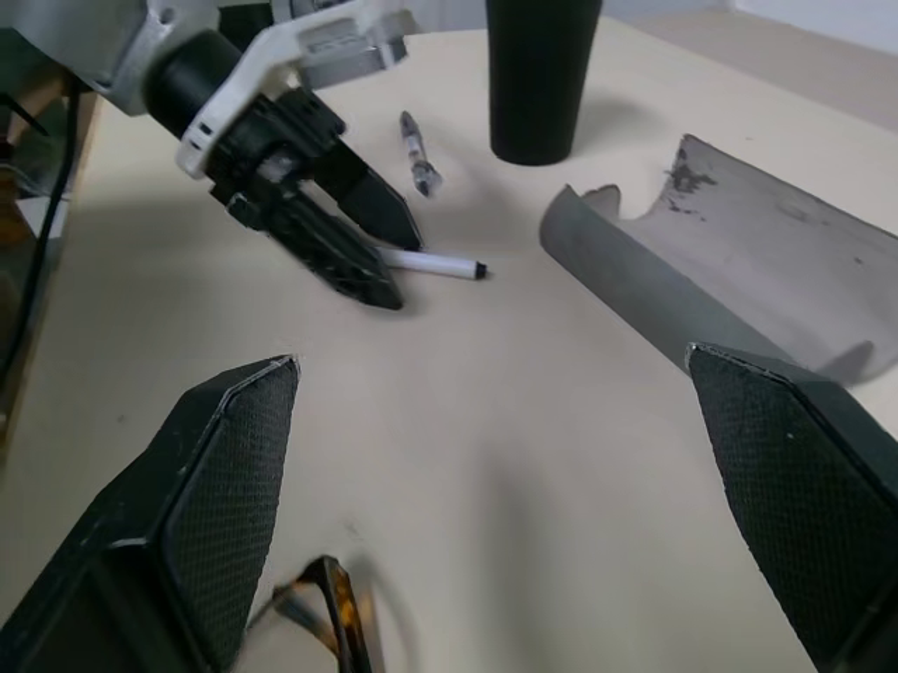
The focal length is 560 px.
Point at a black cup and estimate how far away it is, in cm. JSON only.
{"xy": [522, 97], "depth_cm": 36.6}
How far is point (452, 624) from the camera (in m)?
0.167
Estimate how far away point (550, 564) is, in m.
0.178
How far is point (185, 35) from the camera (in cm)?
24.1
